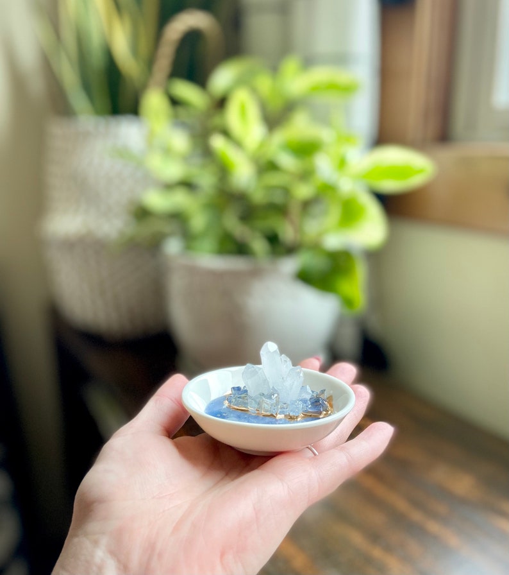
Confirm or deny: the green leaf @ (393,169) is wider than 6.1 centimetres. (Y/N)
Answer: N.
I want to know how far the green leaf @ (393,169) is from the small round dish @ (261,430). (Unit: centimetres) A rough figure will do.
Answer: About 32 centimetres, straight-line.
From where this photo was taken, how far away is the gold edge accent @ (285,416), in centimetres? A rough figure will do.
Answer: 41 centimetres.
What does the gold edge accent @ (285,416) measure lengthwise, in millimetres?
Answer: Looks like 53 millimetres.
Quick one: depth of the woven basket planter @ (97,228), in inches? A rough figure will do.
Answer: I'd estimate 34 inches.
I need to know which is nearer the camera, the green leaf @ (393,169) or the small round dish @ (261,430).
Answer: The small round dish is closer.
